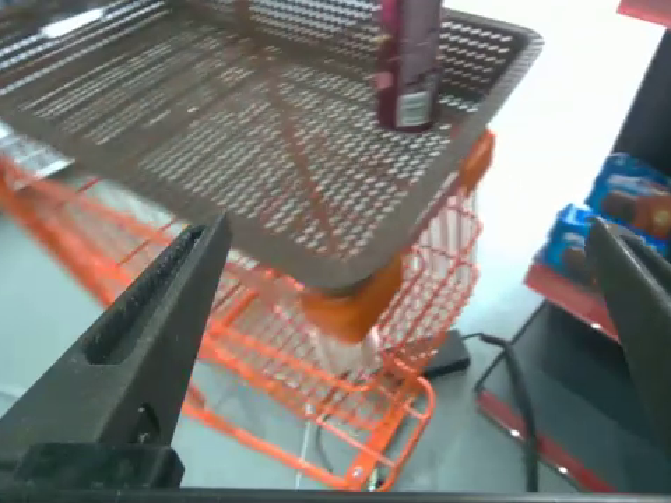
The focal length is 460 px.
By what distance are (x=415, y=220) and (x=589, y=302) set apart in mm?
507

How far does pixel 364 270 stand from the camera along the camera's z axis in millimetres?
264

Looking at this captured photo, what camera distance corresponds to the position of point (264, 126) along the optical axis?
504 millimetres

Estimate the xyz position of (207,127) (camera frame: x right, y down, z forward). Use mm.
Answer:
(-136, -133, 505)

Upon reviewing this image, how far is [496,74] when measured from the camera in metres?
0.463

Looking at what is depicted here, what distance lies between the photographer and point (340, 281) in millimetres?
260

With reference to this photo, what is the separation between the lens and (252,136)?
1.620 ft

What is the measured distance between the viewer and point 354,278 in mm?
260

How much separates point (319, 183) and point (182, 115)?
19.3 cm

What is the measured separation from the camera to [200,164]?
1.528 feet

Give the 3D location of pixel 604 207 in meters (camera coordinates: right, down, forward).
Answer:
(0.424, -0.070, 0.687)

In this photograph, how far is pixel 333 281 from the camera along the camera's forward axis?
0.854 feet

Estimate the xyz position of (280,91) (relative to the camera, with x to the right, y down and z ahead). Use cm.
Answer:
(-6.3, -18.7, 54.4)

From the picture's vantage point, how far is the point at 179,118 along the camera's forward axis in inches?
20.36

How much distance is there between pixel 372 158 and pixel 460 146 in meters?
0.135
